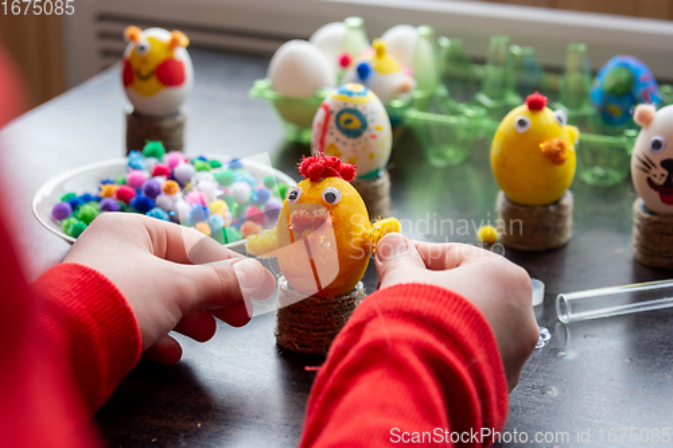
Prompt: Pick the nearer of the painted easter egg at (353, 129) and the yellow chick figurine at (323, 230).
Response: The closer one is the yellow chick figurine.

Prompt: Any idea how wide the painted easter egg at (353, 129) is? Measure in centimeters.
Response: 4.9 cm, roughly.

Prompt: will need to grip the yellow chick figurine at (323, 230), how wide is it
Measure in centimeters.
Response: The yellow chick figurine at (323, 230): about 7.1 cm.

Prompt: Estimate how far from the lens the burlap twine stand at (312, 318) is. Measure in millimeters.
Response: Depth: 478 mm.

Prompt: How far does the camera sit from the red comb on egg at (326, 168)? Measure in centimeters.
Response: I'd estimate 46.5 cm.

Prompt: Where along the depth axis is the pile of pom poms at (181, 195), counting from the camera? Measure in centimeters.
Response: The pile of pom poms at (181, 195) sits about 56.3 cm away.

